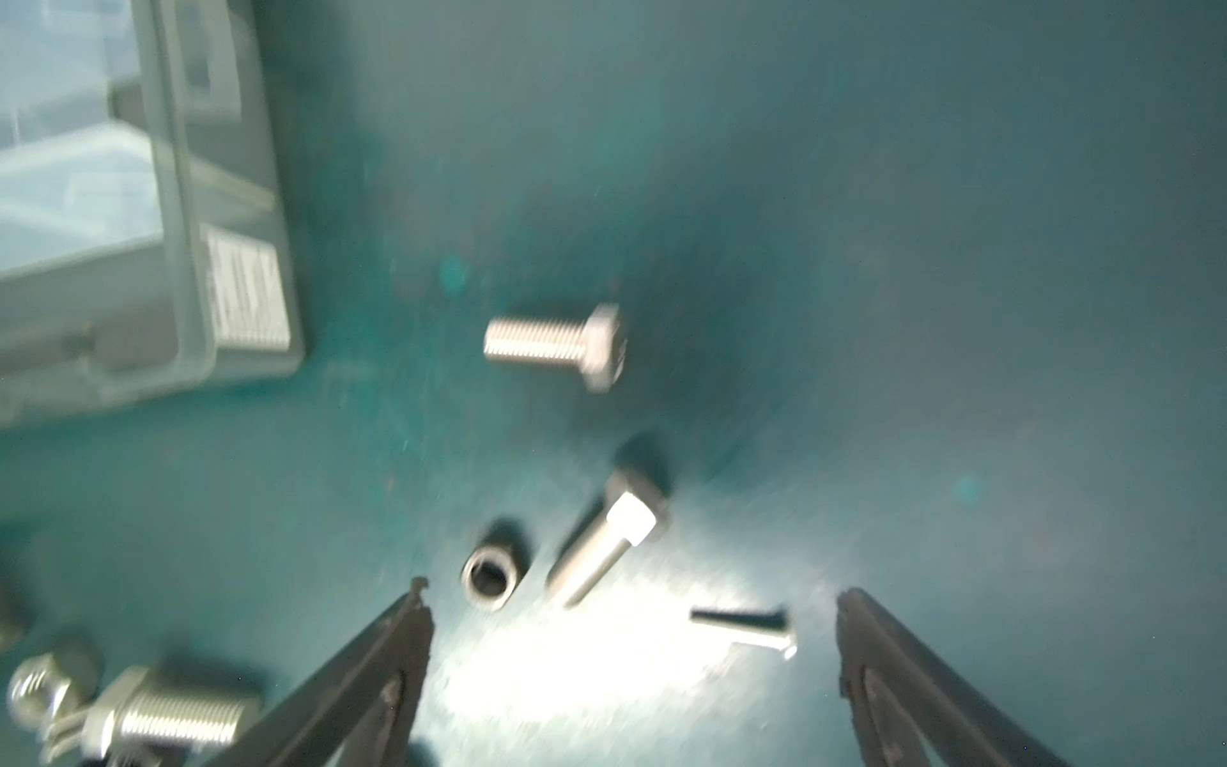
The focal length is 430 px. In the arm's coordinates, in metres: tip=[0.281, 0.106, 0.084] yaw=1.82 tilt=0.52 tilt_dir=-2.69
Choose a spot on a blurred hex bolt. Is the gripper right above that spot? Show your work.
Blurred hex bolt: pixel (608, 537)
Where the gripper would land: (645, 532)
Gap right in the image ≈ -0.015 m
Gap up in the image ≈ -0.006 m
Image right, in the arm's axes = (cos(yaw), sin(yaw)) = (cos(1.82), sin(1.82)) = (-0.247, 0.969)
Image up, in the arm's axes = (-sin(yaw), cos(yaw)) = (-0.969, -0.247)
Move = gap right × image right + gap up × image up = -0.015 × (-0.247, 0.969) + (-0.006) × (-0.969, -0.247) = (0.010, -0.013) m
Goal = tip + move = (0.281, 0.106) + (0.010, -0.013) = (0.291, 0.093) m
Distance to move = √(0.010² + (-0.013)²) = 0.016 m
Lined up (within 0.02 m)? 0.016 < 0.02, so yes
